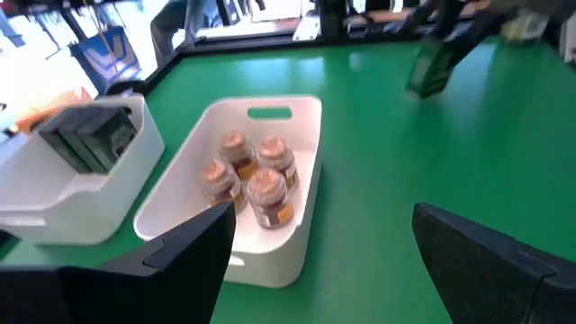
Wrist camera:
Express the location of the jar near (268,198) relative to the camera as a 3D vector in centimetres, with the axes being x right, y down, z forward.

(-2.1, 3.1, 27.5)

